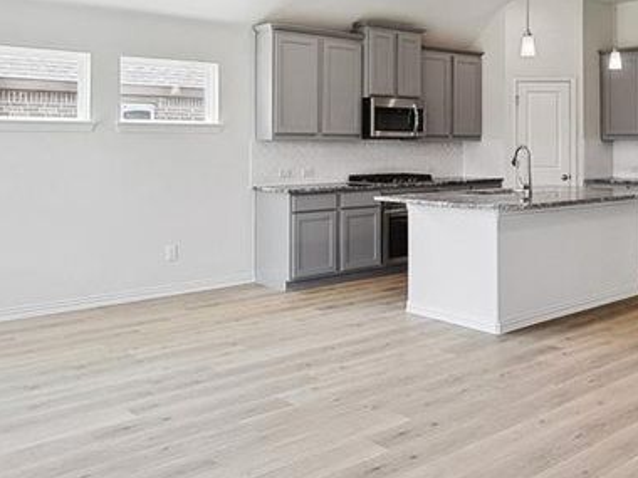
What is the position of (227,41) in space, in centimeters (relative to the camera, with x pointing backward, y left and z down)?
(-669, 81, -183)

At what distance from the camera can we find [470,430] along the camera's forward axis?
11.0ft

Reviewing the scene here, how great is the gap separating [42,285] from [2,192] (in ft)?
2.55

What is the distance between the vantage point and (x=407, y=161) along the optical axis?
26.3 feet

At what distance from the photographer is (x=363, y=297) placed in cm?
623

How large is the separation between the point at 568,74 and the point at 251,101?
348 cm

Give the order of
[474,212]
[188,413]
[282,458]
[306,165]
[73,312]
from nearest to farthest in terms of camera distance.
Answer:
[282,458] < [188,413] < [474,212] < [73,312] < [306,165]

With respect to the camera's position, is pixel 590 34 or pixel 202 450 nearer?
pixel 202 450

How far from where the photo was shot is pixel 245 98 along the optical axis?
683cm

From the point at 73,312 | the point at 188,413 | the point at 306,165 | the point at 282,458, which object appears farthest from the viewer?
the point at 306,165

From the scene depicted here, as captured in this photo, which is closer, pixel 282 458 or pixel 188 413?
pixel 282 458

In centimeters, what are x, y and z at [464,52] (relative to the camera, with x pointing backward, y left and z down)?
(-795, -166, -212)

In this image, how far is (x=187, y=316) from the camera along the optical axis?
5811mm

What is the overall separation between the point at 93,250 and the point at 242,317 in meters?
1.43

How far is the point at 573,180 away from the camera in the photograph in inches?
302

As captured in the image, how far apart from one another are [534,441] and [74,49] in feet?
15.3

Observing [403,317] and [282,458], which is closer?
[282,458]

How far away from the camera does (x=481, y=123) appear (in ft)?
26.8

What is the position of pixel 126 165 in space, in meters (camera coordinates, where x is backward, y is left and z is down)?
(-6.30, 1.55, -0.64)

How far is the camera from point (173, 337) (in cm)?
519

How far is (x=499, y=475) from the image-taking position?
2.90 meters

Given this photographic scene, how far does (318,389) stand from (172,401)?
28.7 inches

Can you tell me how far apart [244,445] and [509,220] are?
2.39 meters
